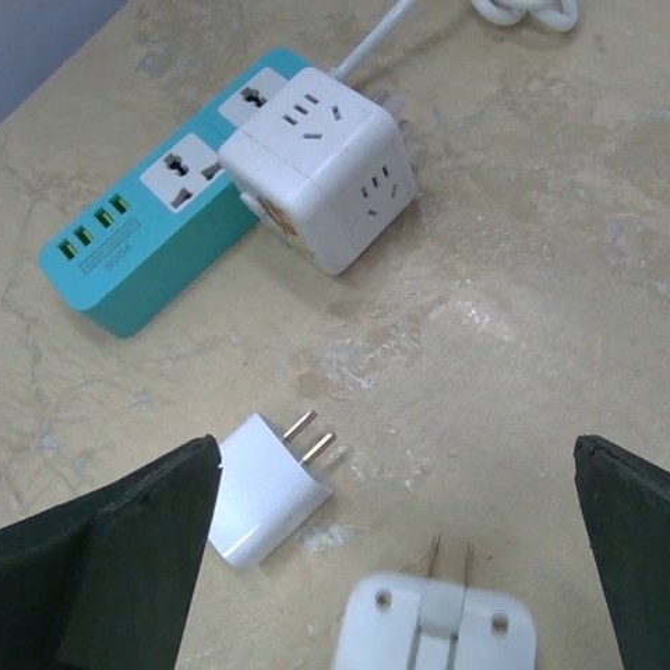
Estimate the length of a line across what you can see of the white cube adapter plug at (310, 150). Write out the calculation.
Real span ≈ 7.1 cm
Endpoints: (263, 105), (388, 225)
Span in pixels = √((388 - 263)² + (225 - 105)²) = 173 px
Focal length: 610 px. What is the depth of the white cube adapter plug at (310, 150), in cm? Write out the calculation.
Distance = focal length × real span / span in pixels = 610 × 7.1 / 173 = 25.0 cm
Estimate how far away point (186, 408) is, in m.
0.269
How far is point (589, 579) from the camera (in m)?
0.213
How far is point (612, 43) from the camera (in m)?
0.298
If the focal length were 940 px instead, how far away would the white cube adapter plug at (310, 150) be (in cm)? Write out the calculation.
Distance = focal length × real span / span in pixels = 940 × 7.1 / 173 = 38.6 cm
